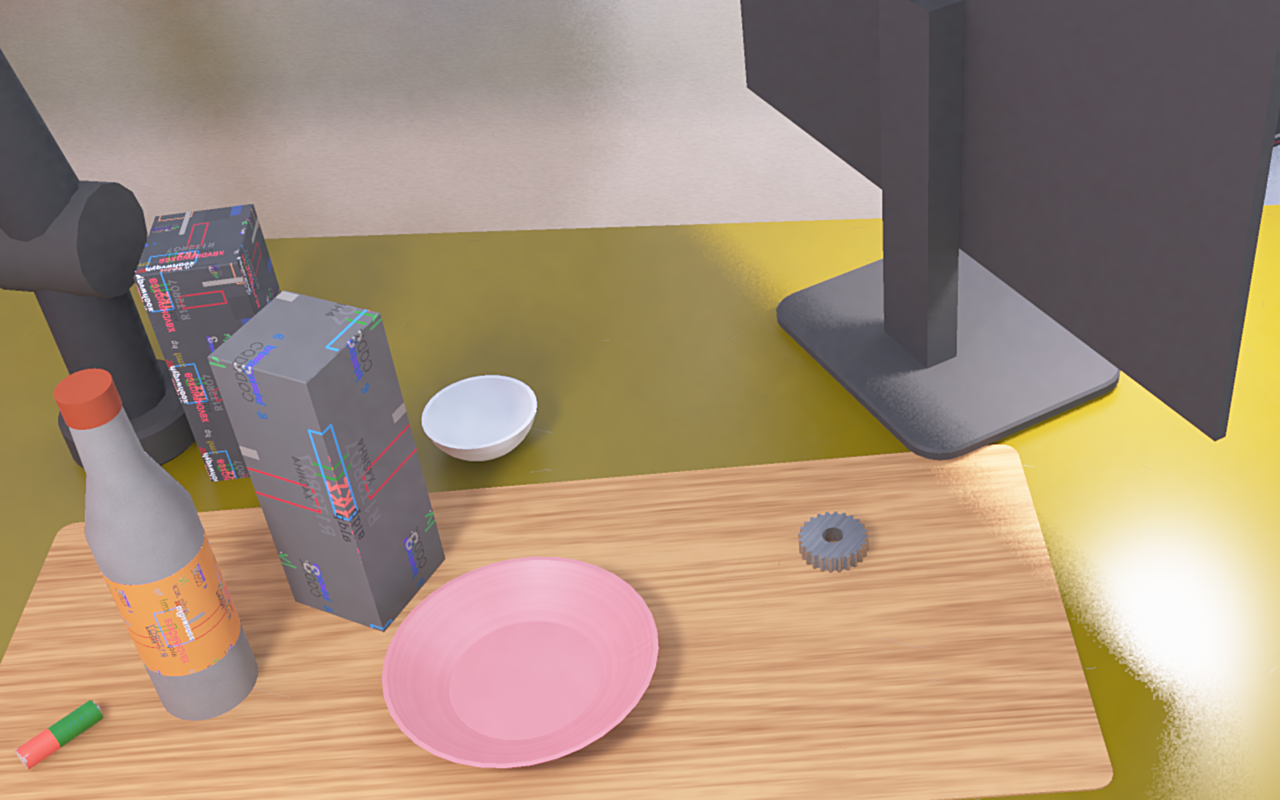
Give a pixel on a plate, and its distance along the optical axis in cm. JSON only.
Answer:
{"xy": [520, 662], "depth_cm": 91.7}

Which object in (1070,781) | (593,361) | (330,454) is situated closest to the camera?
(1070,781)

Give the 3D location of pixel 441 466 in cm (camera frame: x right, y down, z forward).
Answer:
(-13.9, 4.7, 107.7)

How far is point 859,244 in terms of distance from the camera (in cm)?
123.7

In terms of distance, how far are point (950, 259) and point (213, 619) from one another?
529 millimetres

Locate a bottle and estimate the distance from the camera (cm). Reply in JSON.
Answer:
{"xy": [156, 559], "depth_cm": 83.7}

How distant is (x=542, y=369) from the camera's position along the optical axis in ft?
3.78

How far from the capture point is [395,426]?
36.06 inches

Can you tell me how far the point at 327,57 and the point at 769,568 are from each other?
0.69m

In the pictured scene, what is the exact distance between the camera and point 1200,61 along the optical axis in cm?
76.0

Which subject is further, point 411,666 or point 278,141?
point 278,141

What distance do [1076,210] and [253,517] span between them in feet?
1.90

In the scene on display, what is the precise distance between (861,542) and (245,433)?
379 millimetres

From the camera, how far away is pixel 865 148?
3.628ft

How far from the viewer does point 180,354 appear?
3.354 feet

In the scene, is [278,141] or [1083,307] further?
[278,141]

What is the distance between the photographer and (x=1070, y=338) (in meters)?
1.09

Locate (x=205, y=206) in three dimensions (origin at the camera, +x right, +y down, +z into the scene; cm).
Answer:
(-42.5, -18.9, 149.8)

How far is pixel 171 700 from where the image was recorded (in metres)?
0.91
